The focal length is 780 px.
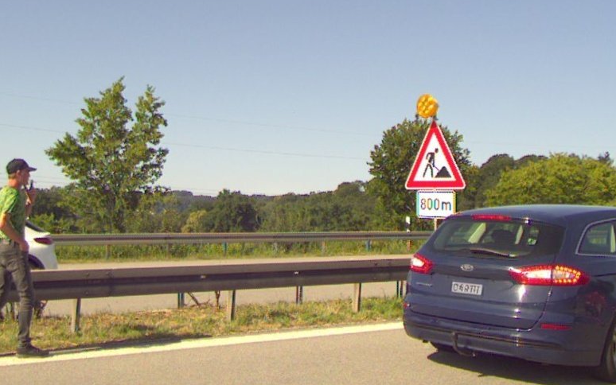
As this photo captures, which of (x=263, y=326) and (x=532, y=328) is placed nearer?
(x=532, y=328)

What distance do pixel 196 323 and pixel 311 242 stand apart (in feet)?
72.2

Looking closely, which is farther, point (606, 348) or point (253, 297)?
point (253, 297)

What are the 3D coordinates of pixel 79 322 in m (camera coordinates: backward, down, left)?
(-8.33, 1.37, 2.50)

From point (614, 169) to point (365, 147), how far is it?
15.9 meters

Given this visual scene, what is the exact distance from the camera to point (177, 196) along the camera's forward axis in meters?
30.2

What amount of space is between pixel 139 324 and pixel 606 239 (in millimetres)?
4657

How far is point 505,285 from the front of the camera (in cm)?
675

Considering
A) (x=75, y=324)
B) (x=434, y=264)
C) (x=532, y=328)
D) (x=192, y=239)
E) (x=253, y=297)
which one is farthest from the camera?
(x=192, y=239)

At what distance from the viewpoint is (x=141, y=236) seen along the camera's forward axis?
74.7 ft

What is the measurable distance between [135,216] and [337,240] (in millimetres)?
8739

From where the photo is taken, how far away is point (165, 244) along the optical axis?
23431mm

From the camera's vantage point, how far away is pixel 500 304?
667 cm

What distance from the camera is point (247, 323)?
29.2 feet

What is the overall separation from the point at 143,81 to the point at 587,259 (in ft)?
81.4

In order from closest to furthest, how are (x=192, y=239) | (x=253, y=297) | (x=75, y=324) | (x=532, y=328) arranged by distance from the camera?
(x=532, y=328), (x=75, y=324), (x=253, y=297), (x=192, y=239)

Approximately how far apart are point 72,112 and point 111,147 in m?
2.00

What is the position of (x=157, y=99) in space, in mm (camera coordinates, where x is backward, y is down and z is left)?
(-29801, -3470, 5867)

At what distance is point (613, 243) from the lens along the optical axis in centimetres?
749

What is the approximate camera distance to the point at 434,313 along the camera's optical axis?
7.06 meters

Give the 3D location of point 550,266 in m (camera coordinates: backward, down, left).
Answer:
(-6.70, 0.58, -1.94)

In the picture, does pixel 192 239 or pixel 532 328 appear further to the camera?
pixel 192 239

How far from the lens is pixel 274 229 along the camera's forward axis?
84.7 feet
